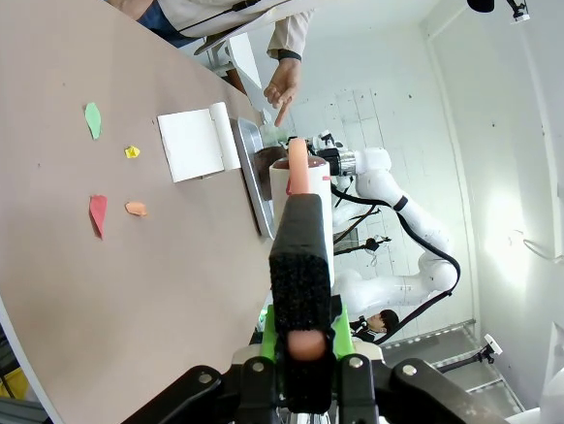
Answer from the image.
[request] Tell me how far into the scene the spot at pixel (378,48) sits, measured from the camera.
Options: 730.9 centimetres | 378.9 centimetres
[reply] 378.9 centimetres
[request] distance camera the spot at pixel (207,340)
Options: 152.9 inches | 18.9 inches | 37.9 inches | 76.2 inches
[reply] 18.9 inches
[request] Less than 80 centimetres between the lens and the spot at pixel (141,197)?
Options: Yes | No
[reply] Yes
